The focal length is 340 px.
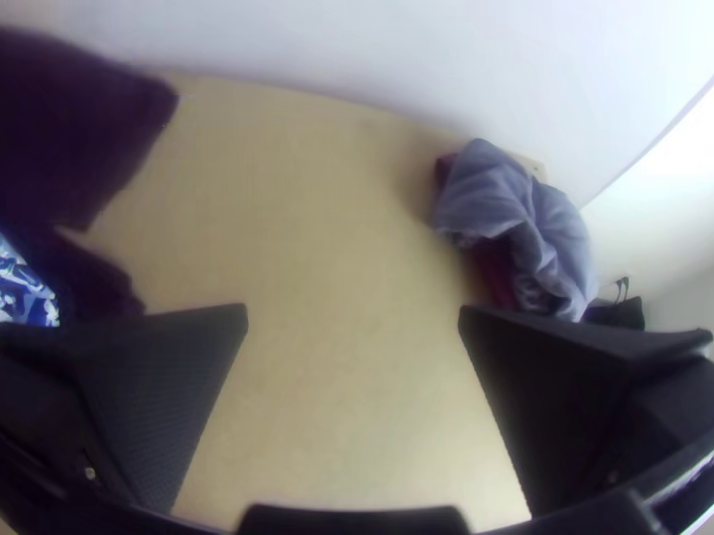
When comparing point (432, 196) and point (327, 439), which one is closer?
point (327, 439)

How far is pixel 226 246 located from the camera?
366mm

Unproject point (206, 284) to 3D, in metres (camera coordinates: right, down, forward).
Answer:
(-0.163, 0.022, 0.347)

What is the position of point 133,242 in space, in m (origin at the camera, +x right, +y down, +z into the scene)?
(-0.267, -0.023, 0.344)

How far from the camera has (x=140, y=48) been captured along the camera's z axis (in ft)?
1.61

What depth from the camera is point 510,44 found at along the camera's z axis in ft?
1.38

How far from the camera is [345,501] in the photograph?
0.29 m

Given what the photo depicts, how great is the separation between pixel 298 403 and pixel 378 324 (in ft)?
0.39

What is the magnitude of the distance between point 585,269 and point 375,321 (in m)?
0.25

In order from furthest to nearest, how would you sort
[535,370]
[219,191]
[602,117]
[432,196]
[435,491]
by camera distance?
[602,117], [432,196], [219,191], [435,491], [535,370]

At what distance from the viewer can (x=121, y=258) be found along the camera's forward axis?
33.5cm

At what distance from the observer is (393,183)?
17.03 inches

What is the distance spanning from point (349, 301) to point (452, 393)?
6.14 inches

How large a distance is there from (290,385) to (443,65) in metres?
0.54

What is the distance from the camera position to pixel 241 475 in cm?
28.5

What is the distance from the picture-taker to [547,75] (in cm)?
45.4

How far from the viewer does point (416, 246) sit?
406 millimetres

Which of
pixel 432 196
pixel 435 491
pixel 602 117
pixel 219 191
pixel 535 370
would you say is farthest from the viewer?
pixel 602 117

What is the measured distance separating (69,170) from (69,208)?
6.9cm

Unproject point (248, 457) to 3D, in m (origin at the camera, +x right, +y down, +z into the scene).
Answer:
(-0.107, 0.195, 0.294)

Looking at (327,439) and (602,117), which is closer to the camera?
(327,439)

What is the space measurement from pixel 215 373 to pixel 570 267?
36.6 cm

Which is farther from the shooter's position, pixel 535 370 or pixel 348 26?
pixel 348 26
